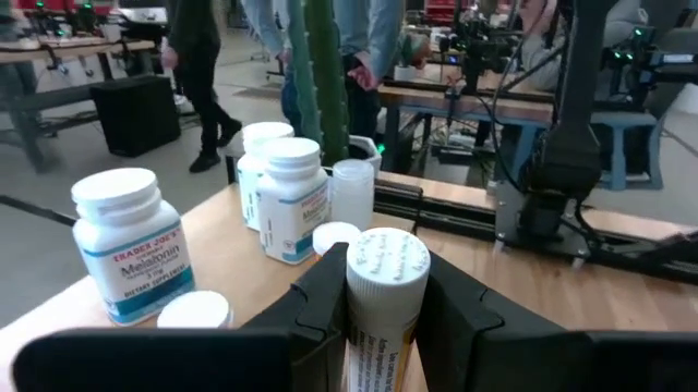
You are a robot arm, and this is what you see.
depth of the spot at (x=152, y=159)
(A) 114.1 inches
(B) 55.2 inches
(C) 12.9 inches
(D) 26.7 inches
(A) 114.1 inches
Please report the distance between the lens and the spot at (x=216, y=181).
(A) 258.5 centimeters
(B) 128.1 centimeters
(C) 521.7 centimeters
(A) 258.5 centimeters
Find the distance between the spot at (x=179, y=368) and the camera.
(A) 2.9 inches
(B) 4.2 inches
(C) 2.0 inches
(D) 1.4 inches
(D) 1.4 inches
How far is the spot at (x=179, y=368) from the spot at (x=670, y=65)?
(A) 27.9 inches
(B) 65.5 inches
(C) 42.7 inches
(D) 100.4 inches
(B) 65.5 inches
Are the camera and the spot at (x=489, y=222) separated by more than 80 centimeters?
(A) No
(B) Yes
(A) No
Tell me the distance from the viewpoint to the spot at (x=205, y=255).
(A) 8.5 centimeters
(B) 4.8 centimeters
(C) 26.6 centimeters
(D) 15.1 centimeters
(C) 26.6 centimeters
